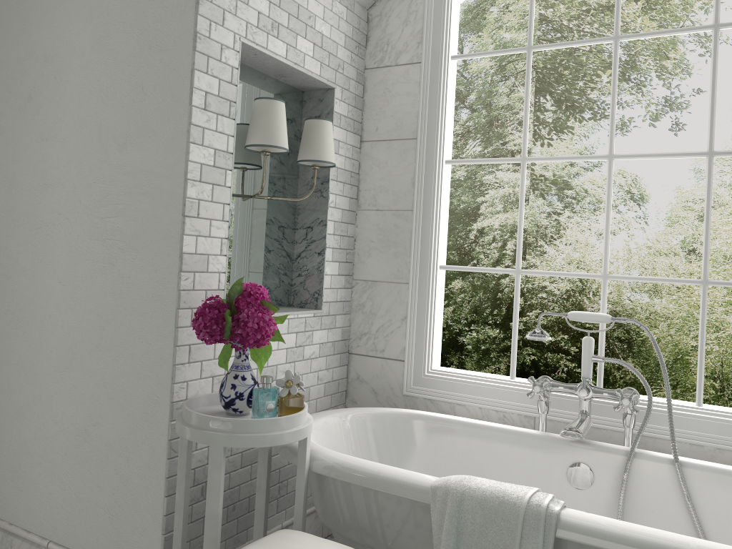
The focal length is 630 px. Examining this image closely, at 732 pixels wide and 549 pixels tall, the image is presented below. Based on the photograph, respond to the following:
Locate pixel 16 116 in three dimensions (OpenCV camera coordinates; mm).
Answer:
(-1553, -586, 2817)

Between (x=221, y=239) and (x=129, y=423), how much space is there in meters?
0.77

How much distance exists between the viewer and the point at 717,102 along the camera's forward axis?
23.1ft

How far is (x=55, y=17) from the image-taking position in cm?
271

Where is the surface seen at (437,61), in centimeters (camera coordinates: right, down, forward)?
(35, -92, 314)

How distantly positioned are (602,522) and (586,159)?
1623 millimetres

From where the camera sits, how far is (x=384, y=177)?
3.26m

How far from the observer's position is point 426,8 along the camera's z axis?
3184 mm

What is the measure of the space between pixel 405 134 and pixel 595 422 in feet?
5.30

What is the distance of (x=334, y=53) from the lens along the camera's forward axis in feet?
10.1

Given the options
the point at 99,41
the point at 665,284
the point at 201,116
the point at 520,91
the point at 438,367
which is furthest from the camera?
the point at 520,91

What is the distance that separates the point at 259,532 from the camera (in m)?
2.31

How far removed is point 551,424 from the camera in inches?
110

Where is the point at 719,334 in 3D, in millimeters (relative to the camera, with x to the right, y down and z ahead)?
(3861, 951, 6919)

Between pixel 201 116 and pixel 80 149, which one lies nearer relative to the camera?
pixel 201 116

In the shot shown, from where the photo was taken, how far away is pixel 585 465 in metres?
2.43

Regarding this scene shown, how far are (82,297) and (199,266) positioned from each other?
22.2 inches

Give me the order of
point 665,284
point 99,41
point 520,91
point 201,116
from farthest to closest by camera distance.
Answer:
1. point 520,91
2. point 665,284
3. point 99,41
4. point 201,116

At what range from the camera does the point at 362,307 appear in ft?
10.8

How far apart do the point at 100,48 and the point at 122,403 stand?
1412 millimetres

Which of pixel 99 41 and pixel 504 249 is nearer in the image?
pixel 99 41

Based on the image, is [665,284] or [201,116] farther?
[665,284]

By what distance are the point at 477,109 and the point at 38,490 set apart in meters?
7.06
